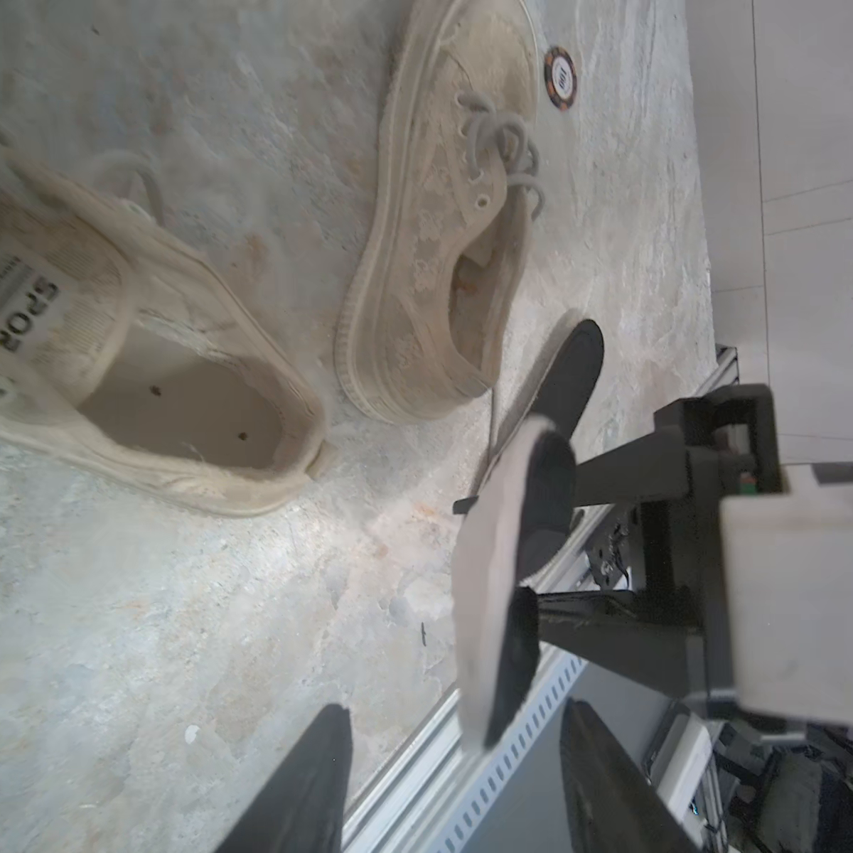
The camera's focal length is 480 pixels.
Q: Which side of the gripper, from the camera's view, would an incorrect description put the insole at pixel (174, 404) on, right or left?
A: right
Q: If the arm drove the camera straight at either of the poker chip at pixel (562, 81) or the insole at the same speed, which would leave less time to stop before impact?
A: the insole
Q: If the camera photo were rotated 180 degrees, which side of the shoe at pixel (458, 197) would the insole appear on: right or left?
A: right
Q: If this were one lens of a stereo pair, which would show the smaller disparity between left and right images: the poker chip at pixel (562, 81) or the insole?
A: the poker chip
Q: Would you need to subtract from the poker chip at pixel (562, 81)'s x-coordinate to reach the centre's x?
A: yes
